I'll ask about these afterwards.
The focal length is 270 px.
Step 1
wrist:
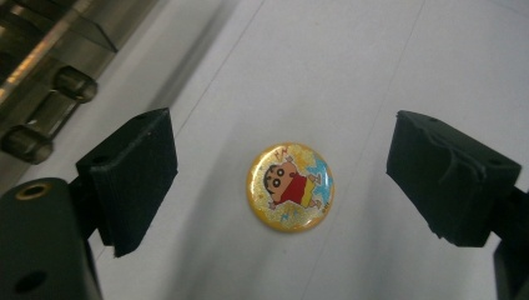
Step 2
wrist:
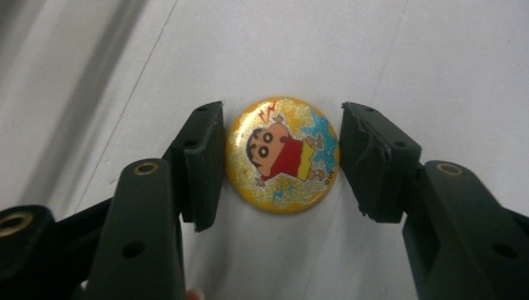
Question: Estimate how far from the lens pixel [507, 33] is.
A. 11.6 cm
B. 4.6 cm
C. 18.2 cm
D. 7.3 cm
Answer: A

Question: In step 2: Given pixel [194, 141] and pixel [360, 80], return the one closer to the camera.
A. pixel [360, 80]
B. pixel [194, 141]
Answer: B

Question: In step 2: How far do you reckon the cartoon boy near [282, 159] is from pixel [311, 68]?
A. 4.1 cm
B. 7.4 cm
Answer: A

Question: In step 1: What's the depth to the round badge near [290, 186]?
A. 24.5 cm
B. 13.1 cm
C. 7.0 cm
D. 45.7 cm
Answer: B

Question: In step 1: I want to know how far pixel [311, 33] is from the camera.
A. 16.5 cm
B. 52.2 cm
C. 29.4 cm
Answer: A

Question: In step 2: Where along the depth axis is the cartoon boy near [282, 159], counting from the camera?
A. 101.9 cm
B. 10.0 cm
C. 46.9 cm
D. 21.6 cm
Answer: B

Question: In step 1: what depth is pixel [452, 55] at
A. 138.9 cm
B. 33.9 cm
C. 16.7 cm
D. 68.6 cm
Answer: C

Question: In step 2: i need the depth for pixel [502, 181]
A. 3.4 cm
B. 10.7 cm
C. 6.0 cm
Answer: B

